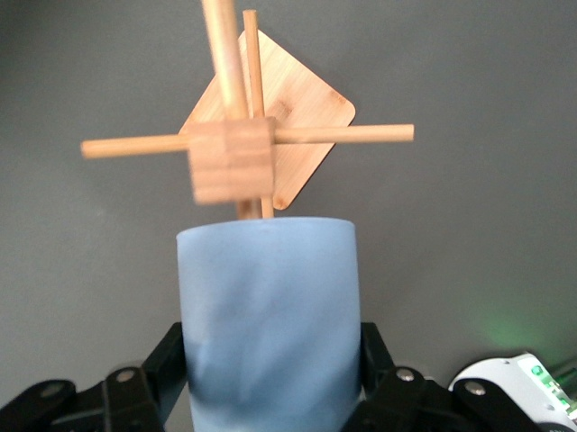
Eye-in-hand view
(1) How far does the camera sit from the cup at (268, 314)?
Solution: 10.9 cm
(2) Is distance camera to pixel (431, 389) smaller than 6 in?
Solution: yes
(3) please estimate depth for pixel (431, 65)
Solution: 42.2 cm
